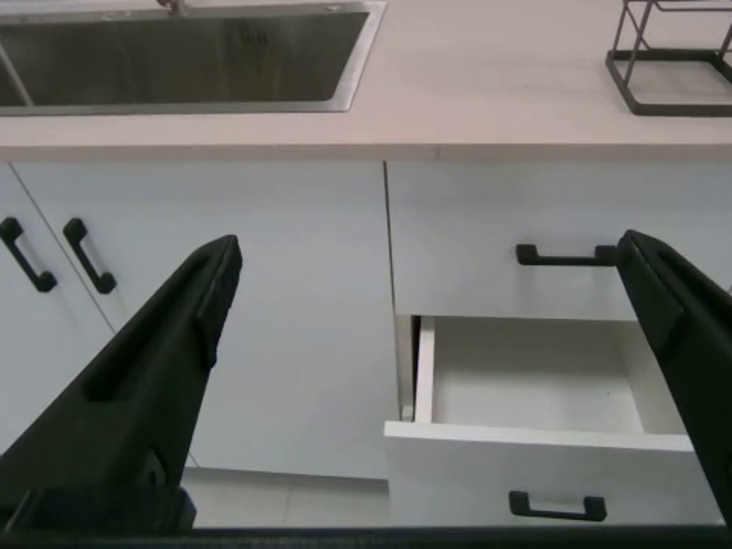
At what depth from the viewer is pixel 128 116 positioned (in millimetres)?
543

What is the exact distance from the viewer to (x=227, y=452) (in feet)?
2.940

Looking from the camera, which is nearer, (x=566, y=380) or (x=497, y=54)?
(x=497, y=54)

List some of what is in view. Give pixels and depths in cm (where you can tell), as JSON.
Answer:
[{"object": "sink", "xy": [139, 105]}, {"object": "drawer", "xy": [536, 380], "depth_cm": 73.4}, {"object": "rack", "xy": [688, 69], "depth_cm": 53.5}]

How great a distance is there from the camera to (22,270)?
64.9 centimetres

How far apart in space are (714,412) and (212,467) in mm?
982

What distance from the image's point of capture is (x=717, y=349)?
0.088m

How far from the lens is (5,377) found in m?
0.817

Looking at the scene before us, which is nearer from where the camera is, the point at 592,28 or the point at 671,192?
the point at 671,192

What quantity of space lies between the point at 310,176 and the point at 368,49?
258mm

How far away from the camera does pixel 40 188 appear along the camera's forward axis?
55.7 centimetres

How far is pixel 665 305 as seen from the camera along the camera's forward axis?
105 mm

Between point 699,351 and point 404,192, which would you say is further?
point 404,192

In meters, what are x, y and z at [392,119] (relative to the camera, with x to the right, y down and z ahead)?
(0.027, -0.150, 0.491)

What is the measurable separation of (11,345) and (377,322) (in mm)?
543

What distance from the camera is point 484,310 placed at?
59.4cm

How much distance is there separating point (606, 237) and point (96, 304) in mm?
624

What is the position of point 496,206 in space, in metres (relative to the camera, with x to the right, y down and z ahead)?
(0.131, -0.068, 0.499)
